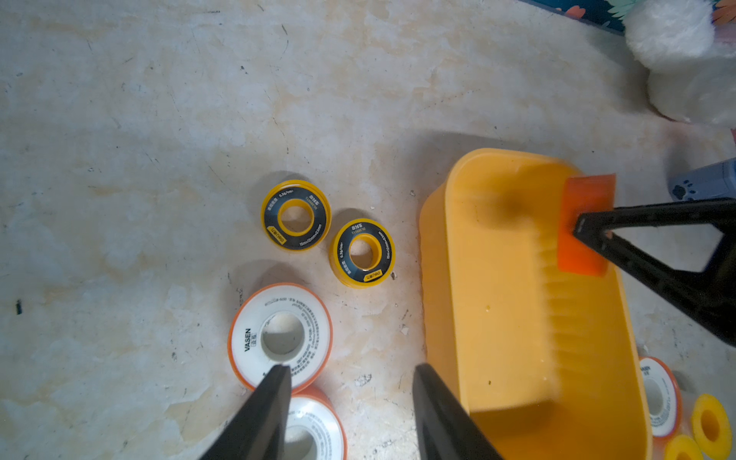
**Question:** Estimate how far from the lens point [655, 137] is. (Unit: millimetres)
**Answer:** 380

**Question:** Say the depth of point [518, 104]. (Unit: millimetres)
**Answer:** 321

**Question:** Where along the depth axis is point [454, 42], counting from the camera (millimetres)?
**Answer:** 315

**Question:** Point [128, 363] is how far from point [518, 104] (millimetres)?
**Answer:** 453

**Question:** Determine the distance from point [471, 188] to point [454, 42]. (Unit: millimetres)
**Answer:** 187

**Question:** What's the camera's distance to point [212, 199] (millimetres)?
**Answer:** 211

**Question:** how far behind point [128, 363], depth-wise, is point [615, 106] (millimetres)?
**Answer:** 193

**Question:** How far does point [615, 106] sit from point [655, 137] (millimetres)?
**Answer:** 80

